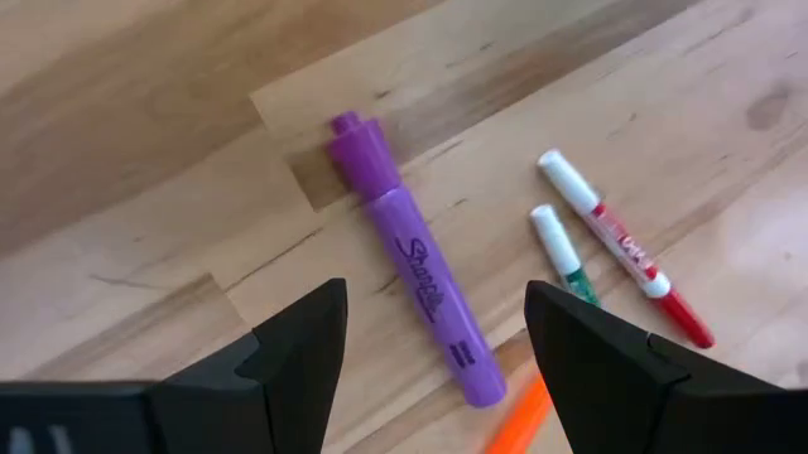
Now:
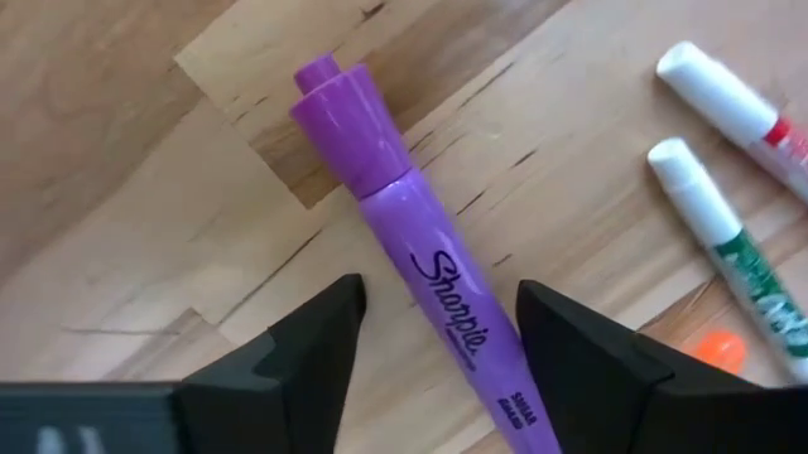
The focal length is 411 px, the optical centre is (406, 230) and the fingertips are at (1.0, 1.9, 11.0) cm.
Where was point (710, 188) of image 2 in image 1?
[564, 237]
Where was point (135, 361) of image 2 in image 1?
[149, 313]
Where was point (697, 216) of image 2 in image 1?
[557, 254]
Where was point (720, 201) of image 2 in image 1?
[569, 246]
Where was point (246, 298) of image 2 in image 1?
[254, 271]
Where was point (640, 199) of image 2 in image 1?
[526, 240]
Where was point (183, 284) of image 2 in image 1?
[207, 253]
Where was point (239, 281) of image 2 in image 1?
[251, 257]
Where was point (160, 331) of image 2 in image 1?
[178, 288]
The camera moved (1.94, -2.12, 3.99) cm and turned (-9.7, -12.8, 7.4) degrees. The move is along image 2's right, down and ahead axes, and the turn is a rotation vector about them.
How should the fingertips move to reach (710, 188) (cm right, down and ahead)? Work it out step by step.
In image 1: (564, 237)
Lens distortion: small
Without the rotation = (564, 237) rotated by (9.7, 12.8, -7.4) degrees = (680, 133)
Disparity in y = 133 - 188 = -55 px
Pixels from centre = 133 - 230 = -97 px
Depth = (focal length * move down - pixels from centre * move ahead) / disparity = (411 * (-2.12) - (-97) * 3.99) / (-55) = (-871.32 - (-387.03)) / (-55) = -484.29 / (-55) = 8.8 cm
Right of the camera = (x - centre x) * depth / focal length = (710 - 406) * 8.8 / 411 = 6.5 cm
Down from the camera = (y - centre y) * depth / focal length = (188 - 230) * 8.8 / 411 = -0.9 cm
From the fingertips = (right, down, depth) - fingertips = (6.5, -0.9, 8.8) - (1.0, 1.9, 11.0) = (5.5, -2.8, -2.2) cm
Between the fingers? no
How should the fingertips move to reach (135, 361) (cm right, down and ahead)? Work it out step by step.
In image 1: (149, 313)
Lens distortion: small
Without the rotation = (149, 313) rotated by (9.7, 12.8, -7.4) degrees = (274, 260)
Disparity in x = 274 - 135 = 139 px
Pixels from centre = 274 - 406 = -132 px
Depth = (focal length * move right - pixels from centre * move ahead) / disparity = (411 * 1.94 - (-132) * 3.99) / 139 = (797.34 - (-526.68)) / 139 = 1324.02 / 139 = 9.5 cm
Right of the camera: about -6.4 cm
Down from the camera: about 3.1 cm
From the fingertips = (right, down, depth) - fingertips = (-6.4, 3.1, 9.5) - (1.0, 1.9, 11.0) = (-7.4, 1.2, -1.5) cm
Between the fingers? no
